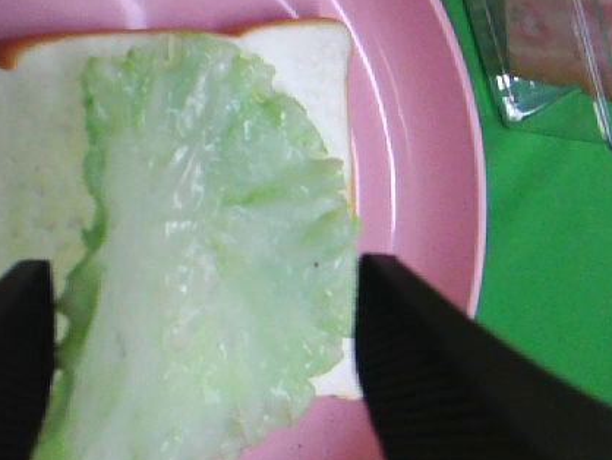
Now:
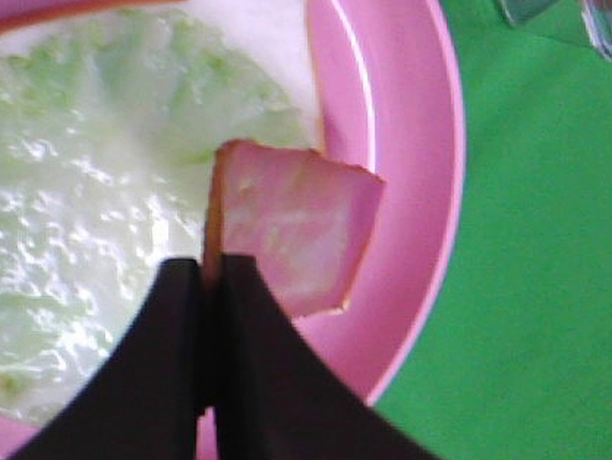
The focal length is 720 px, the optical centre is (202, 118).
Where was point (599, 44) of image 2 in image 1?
[609, 134]
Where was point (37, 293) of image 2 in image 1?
hidden
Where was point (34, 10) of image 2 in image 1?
[81, 31]
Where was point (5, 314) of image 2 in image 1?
hidden
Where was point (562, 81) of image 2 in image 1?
[549, 187]
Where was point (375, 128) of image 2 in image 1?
[397, 203]
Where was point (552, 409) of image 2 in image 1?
out of view
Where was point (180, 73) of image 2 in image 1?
[232, 108]
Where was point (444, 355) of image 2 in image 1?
out of view
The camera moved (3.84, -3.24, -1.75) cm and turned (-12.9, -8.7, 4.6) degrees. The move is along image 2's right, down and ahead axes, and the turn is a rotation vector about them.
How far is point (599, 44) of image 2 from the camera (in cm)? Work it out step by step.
Same point in image 1: (609, 134)
Lens distortion: small
Corrected for the turn = (609, 134) rotated by (12.9, 8.7, -4.6) degrees = (776, -80)
Disparity in x = 776 - 599 = 177 px
Pixels from centre = 776 - 202 = 574 px
Depth = (focal length * move right - pixels from centre * move ahead) / disparity = (720 * 3.84 - 574 * (-1.75)) / 177 = (2764.8 - (-1004.5)) / 177 = 3769.3 / 177 = 21.3 cm
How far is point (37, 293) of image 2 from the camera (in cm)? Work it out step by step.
Same point in image 1: hidden, so can't triangulate
Depth: about 19.1 cm
